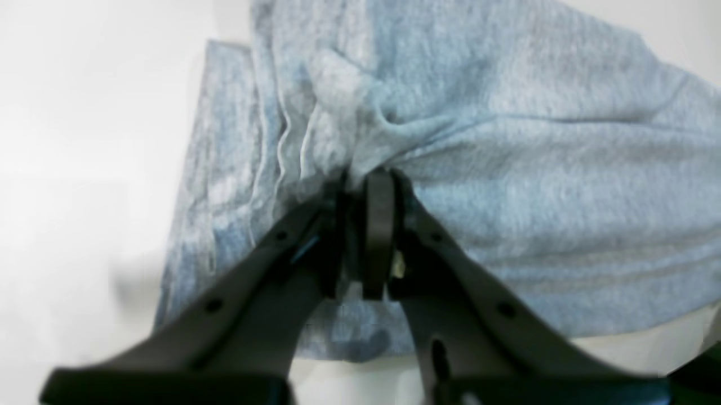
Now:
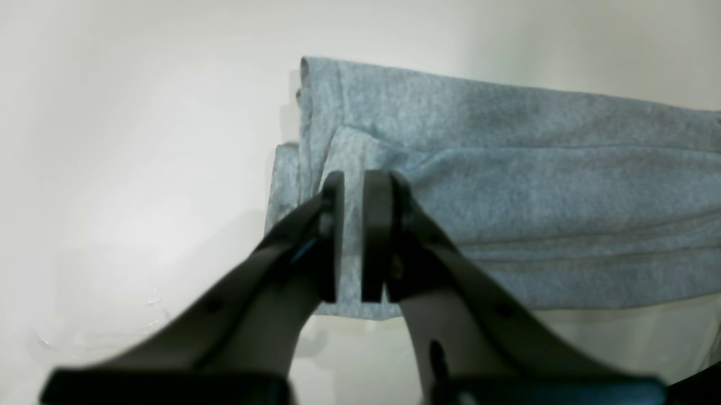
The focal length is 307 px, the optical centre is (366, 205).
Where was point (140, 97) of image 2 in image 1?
out of view
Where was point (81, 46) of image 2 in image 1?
out of view
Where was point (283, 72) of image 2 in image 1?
out of view
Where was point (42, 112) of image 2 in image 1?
out of view
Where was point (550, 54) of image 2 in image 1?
out of view
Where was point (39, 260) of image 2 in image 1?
out of view
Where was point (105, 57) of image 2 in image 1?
out of view
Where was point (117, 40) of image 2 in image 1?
out of view
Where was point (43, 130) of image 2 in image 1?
out of view
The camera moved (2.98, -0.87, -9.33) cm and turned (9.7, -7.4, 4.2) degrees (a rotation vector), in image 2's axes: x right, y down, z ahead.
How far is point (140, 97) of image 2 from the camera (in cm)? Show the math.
In image 1: out of view, so can't triangulate
Depth: about 18.6 cm
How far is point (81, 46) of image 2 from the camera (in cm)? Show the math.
In image 1: out of view, so can't triangulate
Depth: about 18.0 cm
